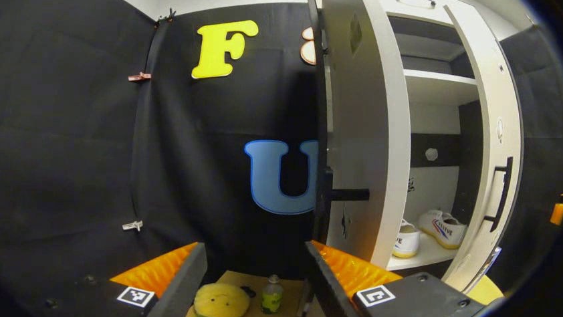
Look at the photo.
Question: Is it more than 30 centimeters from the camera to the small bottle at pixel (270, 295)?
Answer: Yes

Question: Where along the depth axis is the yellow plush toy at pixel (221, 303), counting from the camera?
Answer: About 52.1 centimeters

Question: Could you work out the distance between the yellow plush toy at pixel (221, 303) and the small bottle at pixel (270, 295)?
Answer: About 16.2 centimeters

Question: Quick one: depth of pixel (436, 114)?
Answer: About 56.7 centimeters

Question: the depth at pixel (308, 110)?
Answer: About 80.9 centimeters

